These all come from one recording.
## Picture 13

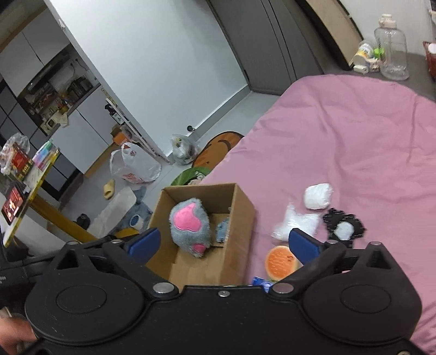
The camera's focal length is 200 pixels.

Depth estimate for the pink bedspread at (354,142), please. 34.6 cm
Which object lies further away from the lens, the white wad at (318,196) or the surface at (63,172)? the surface at (63,172)
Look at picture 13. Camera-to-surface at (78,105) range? 170.4 cm
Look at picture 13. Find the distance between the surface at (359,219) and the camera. 26.3 cm
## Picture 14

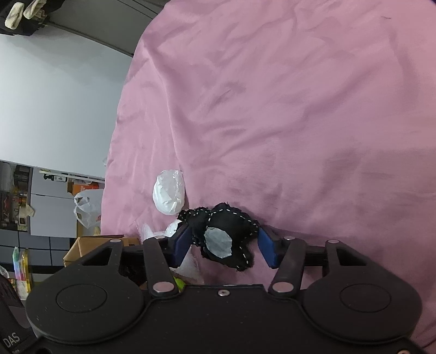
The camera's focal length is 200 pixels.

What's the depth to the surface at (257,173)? 14.8 cm
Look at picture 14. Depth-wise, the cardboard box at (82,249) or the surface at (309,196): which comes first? the surface at (309,196)
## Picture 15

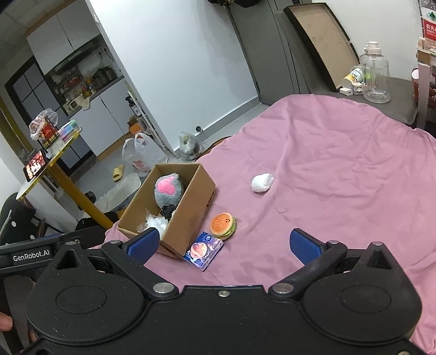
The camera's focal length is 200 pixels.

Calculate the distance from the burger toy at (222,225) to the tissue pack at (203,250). 6.4 cm
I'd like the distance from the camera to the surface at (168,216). 45.6 cm
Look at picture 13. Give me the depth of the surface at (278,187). 37.6 cm
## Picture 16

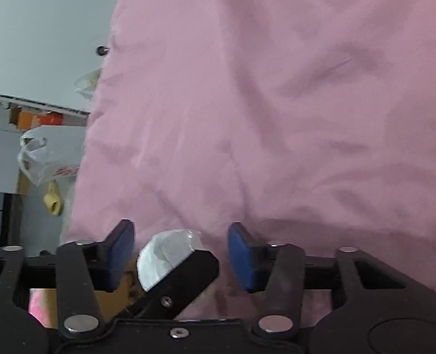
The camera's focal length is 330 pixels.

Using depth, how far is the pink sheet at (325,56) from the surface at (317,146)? 4.9 cm
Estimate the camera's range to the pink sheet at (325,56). 16.4 cm
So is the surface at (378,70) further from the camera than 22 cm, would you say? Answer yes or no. no
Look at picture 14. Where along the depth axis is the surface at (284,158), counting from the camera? 13.5 cm
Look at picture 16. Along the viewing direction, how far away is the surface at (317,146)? 16.7 cm
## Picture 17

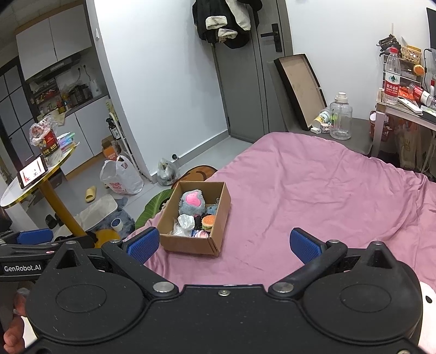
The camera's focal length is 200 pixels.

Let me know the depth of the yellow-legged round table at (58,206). 82.7 cm
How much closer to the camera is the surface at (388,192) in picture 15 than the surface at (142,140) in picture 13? 116.6 cm
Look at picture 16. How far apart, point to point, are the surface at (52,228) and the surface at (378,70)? 198.1 cm
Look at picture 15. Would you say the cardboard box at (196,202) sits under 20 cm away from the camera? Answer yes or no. no
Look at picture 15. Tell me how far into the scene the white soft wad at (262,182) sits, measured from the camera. 42.3 cm
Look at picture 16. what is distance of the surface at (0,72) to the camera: 98.2 cm
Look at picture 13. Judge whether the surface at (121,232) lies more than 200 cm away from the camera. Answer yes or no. no
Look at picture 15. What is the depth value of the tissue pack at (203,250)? 37.3 cm
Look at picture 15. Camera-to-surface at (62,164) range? 236.6 cm
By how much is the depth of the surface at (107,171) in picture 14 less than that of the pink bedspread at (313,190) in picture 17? 24.0 cm
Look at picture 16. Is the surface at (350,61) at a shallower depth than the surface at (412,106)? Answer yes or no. no
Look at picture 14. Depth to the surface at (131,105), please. 31.7 cm
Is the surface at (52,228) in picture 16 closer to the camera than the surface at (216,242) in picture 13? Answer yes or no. no
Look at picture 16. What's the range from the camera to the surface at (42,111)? 165.4 cm
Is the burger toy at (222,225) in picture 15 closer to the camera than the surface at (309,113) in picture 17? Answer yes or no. yes
